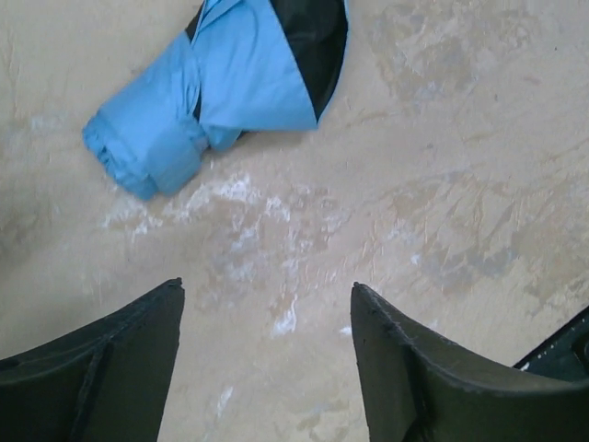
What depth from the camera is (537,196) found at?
32.5cm

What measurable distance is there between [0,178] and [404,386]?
0.913 ft

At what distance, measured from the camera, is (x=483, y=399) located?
2.02 inches

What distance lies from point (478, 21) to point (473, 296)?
0.217 m

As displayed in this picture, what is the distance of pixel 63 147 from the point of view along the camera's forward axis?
0.844 feet

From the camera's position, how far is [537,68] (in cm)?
32.3

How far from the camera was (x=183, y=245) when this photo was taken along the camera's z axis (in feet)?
0.895

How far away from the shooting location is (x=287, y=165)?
0.937ft

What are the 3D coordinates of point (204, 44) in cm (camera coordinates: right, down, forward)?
(-5.0, -9.8, 22.0)

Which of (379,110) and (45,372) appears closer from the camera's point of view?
(45,372)

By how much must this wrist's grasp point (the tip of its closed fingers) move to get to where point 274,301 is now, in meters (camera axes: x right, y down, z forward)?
(-0.004, 0.033, 0.138)

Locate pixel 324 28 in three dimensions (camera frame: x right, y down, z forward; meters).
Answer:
(0.017, -0.112, 0.230)

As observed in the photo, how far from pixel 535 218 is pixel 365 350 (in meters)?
0.274

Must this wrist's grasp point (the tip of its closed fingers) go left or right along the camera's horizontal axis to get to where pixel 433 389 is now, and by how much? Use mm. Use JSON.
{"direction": "right", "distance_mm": 34}

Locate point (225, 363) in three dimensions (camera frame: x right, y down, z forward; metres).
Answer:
(-0.050, 0.101, 0.279)

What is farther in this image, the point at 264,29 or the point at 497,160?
the point at 497,160

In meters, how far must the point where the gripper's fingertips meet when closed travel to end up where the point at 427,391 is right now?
0.085

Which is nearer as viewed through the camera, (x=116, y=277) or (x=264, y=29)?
(x=264, y=29)

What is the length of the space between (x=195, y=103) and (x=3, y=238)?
0.158m

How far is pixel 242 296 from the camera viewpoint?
0.281 metres

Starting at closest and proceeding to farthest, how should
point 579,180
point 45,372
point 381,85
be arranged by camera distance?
point 45,372 < point 381,85 < point 579,180

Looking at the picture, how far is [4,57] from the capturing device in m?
0.250

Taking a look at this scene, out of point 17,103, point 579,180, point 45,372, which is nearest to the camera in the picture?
point 45,372

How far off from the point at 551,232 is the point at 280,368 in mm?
248

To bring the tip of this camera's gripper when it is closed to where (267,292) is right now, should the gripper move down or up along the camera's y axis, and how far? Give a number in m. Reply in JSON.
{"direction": "down", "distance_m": 0.026}

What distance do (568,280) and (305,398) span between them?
240mm

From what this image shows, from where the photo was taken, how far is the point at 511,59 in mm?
319
